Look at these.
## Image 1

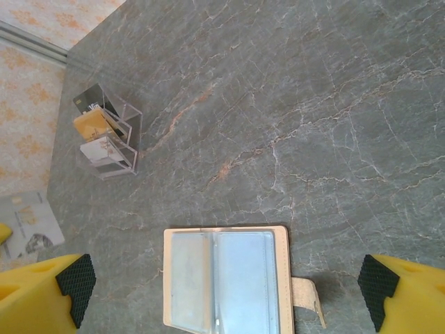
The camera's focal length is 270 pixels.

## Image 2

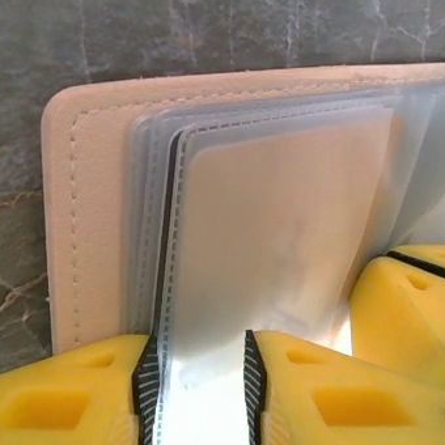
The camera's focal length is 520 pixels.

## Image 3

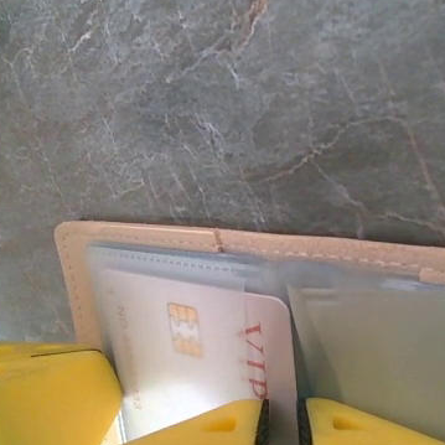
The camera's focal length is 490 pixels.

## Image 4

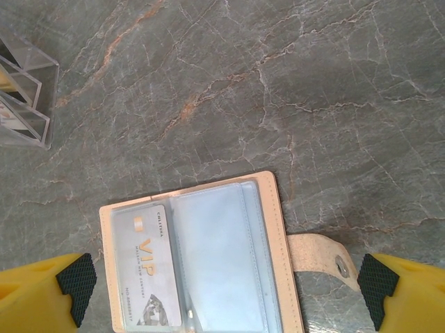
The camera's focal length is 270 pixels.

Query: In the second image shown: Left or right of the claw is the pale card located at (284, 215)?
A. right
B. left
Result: A. right
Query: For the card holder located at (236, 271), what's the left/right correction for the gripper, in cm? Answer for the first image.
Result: right: 1.0 centimetres
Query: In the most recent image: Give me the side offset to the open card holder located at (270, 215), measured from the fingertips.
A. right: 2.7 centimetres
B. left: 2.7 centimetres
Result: A. right: 2.7 centimetres
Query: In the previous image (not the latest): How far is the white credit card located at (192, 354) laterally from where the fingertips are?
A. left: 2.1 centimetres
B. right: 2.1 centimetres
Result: A. left: 2.1 centimetres
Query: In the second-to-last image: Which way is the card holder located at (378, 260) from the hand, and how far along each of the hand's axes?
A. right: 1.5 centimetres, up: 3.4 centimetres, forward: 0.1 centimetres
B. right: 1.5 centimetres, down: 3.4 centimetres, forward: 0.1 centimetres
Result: A. right: 1.5 centimetres, up: 3.4 centimetres, forward: 0.1 centimetres
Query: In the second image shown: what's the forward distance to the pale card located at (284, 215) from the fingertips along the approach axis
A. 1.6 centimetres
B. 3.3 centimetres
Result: A. 1.6 centimetres
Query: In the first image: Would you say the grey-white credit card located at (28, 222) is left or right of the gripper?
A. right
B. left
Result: B. left
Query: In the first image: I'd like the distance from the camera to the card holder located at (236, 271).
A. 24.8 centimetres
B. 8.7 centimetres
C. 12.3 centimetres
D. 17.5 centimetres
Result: A. 24.8 centimetres
